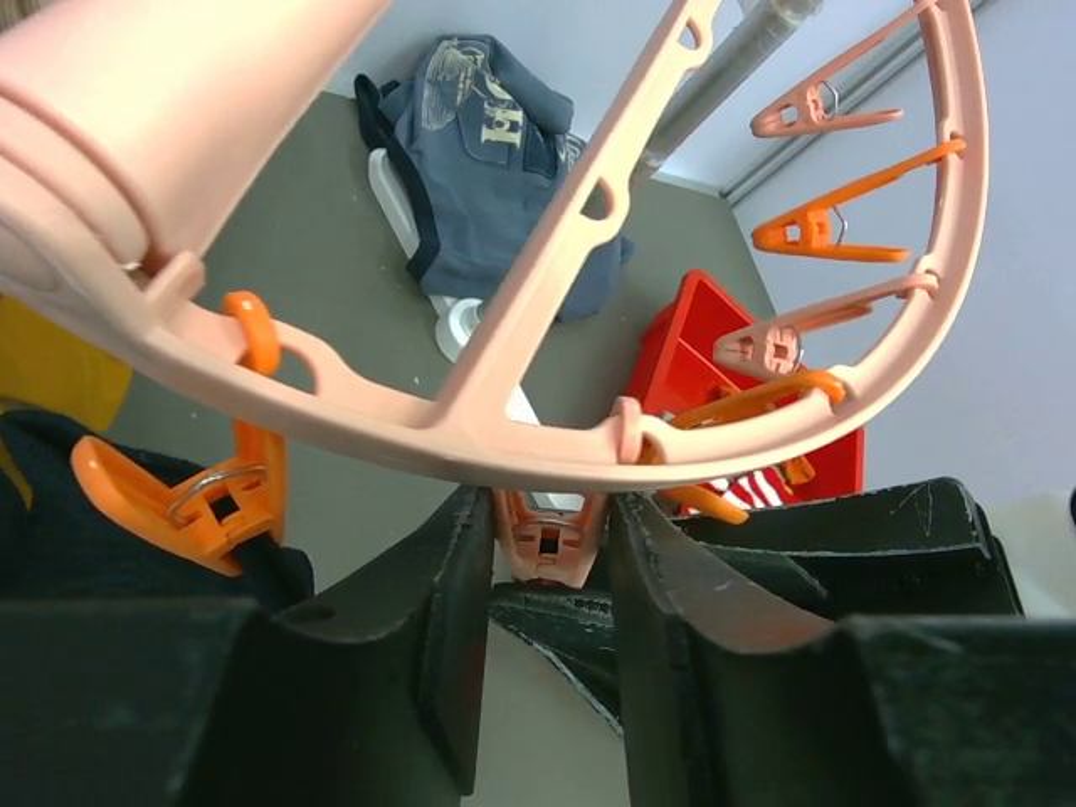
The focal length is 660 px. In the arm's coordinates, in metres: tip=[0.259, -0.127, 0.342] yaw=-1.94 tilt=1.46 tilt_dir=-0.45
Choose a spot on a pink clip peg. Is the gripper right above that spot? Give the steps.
Pink clip peg: pixel (550, 535)
Spot straight below the gripper: (550, 489)
Error right in the picture ≈ -0.004 m
Error up in the picture ≈ -0.014 m
Picture right, in the arm's axes = (cos(yaw), sin(yaw)) = (cos(-1.94), sin(-1.94)) = (-0.361, -0.933)
Picture up, in the arm's axes = (-sin(yaw), cos(yaw)) = (0.933, -0.361)
Move = error right × picture right + error up × picture up = -0.004 × (-0.361, -0.933) + (-0.014) × (0.933, -0.361) = (-0.012, 0.009) m
Target = tip + move = (0.259, -0.127) + (-0.012, 0.009) = (0.247, -0.118) m
Length of the move = √((-0.012)² + 0.009²) = 0.015 m
Lined up (within 0.02 m)? 0.015 < 0.02, so yes
